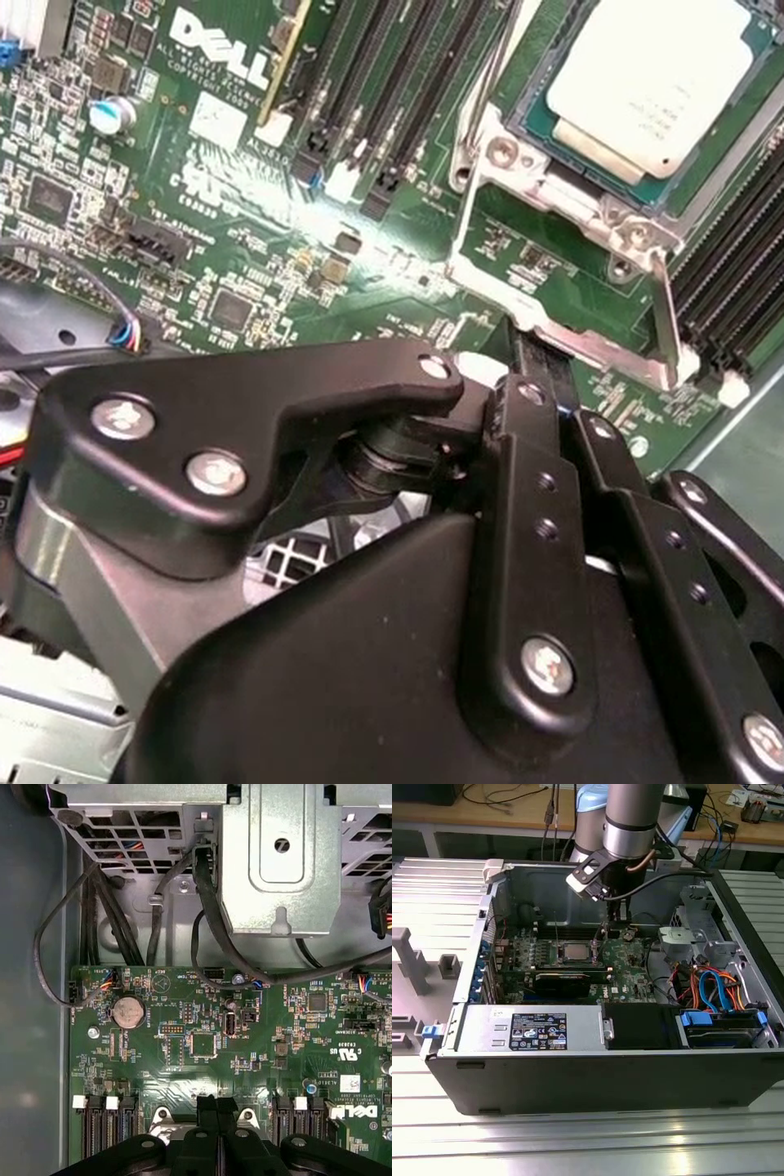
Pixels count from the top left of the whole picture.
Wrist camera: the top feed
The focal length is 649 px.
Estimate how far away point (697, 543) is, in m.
0.099
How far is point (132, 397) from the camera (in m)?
0.073
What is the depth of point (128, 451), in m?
0.066
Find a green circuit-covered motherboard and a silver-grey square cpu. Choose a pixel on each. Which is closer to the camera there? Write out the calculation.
Green circuit-covered motherboard: pixel (288, 246), depth ≈ 19.6 cm
Silver-grey square cpu: pixel (653, 84), depth ≈ 16.6 cm
Comparison: 16.6 < 19.6
Closer to the camera: silver-grey square cpu
